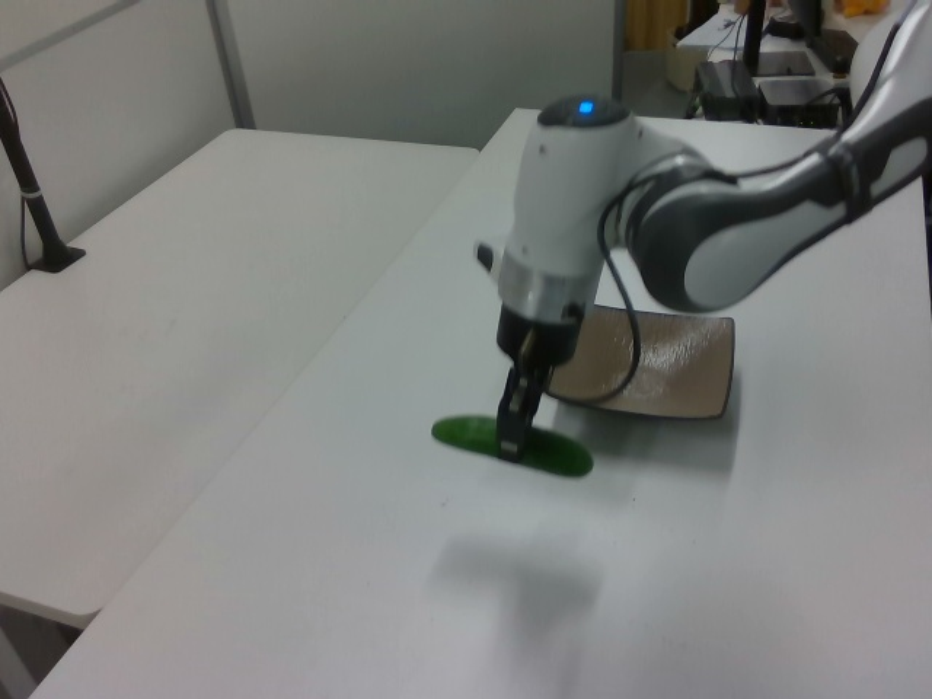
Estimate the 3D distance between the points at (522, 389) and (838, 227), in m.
0.296
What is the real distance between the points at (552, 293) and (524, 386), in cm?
10.5
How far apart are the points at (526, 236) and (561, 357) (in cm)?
12.4
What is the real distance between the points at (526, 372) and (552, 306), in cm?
7.7
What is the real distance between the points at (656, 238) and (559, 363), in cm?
17.8
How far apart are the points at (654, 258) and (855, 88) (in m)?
0.223
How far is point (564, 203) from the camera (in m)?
0.696
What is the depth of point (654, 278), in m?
0.672
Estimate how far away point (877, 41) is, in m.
0.696
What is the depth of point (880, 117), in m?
0.656
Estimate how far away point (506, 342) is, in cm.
79.8
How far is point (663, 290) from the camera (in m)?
0.675
